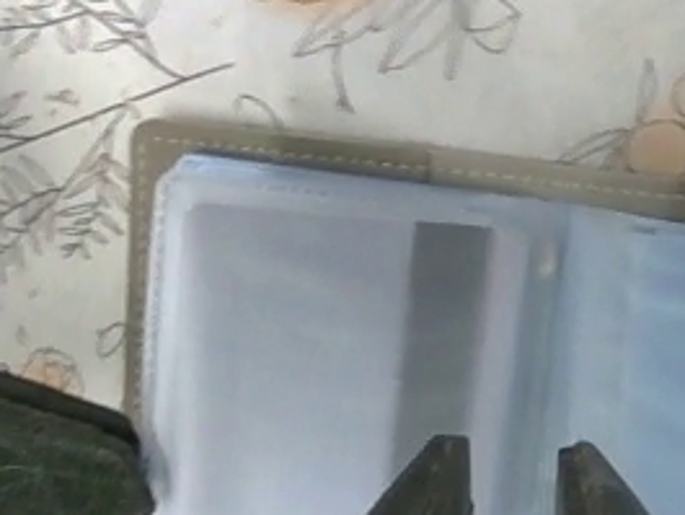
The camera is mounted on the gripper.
What is the direct line distance between pixel (252, 37) and pixel (595, 386) (cm)? 8.9 cm
Please tell me the depth of pixel (404, 296) as seen from the camera. I need it in cm. 19.2 cm
Order pixel (252, 37) and pixel (616, 11) by distance to the camera: which is closest? pixel (616, 11)
i need the depth for pixel (528, 1)
I need it in cm. 18.6 cm
Could you estimate how far pixel (595, 386) is from the camera (cm)? 18.4 cm
